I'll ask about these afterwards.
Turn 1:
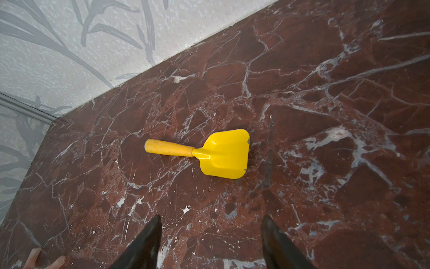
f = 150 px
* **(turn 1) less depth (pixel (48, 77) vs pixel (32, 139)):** pixel (48, 77)
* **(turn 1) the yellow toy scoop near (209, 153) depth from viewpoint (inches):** 10.1
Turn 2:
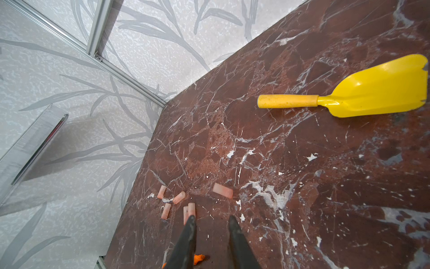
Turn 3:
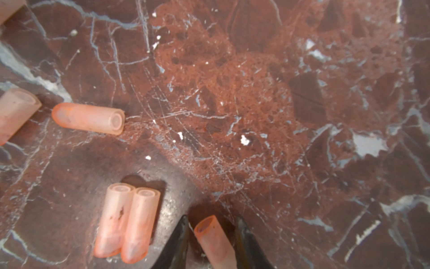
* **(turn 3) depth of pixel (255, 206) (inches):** 3.8
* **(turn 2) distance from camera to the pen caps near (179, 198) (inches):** 15.3
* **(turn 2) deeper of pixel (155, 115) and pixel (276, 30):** pixel (155, 115)
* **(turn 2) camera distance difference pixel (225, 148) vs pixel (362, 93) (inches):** 6.1
